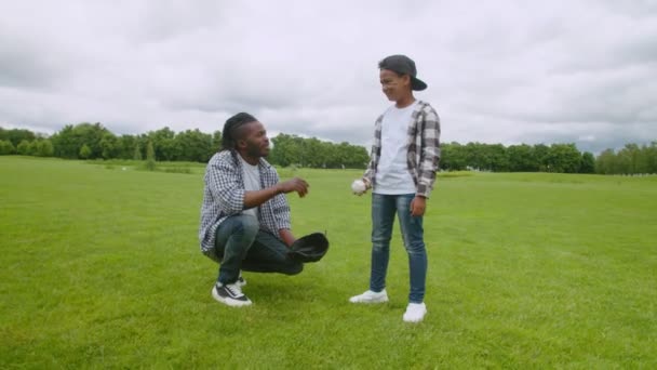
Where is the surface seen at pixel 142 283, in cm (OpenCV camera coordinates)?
(-228, 121, 527)

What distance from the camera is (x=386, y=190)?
4.57m

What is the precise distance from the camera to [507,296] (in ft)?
17.5

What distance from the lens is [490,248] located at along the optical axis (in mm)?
8852

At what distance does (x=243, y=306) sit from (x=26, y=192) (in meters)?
15.6

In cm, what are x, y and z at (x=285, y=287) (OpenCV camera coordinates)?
(-53, 128, 538)

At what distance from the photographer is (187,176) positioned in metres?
40.1

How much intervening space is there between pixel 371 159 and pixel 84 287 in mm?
3677

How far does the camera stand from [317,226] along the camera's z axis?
38.9 feet

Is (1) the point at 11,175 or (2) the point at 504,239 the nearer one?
(2) the point at 504,239

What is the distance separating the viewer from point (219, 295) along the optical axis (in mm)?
4648

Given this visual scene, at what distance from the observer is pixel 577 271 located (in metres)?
6.98

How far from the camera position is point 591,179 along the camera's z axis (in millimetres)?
56781

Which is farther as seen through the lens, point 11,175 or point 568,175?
point 568,175

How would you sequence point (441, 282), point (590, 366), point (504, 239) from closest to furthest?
1. point (590, 366)
2. point (441, 282)
3. point (504, 239)

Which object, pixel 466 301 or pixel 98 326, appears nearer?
pixel 98 326

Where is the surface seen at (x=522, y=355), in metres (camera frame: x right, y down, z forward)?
(1.64, 1.44, 3.63)

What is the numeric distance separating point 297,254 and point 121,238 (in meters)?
5.29

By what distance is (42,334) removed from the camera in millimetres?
3639

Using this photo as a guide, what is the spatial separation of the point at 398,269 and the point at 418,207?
2.75m

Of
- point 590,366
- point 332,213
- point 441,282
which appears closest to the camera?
point 590,366

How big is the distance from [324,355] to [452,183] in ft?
137

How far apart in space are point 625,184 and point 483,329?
52.0m
